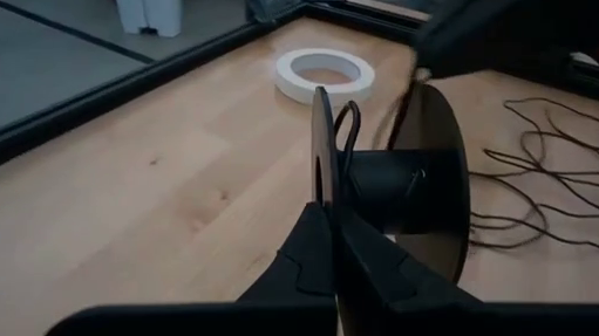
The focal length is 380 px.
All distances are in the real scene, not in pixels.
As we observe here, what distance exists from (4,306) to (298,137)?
0.243 metres

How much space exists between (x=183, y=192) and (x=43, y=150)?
5.11 inches

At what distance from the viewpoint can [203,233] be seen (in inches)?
10.32

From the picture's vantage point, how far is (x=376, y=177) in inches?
4.77

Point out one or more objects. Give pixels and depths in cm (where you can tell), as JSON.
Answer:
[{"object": "strand", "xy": [413, 79]}, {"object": "hub", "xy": [385, 191], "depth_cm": 12.0}]

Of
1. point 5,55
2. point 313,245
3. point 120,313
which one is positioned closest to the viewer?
point 120,313

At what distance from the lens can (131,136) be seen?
336 mm

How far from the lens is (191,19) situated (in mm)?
2718

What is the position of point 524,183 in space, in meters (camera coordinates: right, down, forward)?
(0.198, 0.013, 0.333)

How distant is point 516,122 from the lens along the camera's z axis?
0.412 metres

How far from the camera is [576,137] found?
400 millimetres

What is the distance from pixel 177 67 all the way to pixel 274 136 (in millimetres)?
156

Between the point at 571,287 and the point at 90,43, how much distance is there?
2627mm

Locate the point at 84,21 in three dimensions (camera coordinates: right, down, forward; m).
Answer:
(-1.459, -0.996, 2.534)

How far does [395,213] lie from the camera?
0.397 ft

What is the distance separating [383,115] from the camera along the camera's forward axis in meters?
0.403

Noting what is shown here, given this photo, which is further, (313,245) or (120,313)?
(313,245)

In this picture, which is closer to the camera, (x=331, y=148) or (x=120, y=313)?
(x=120, y=313)
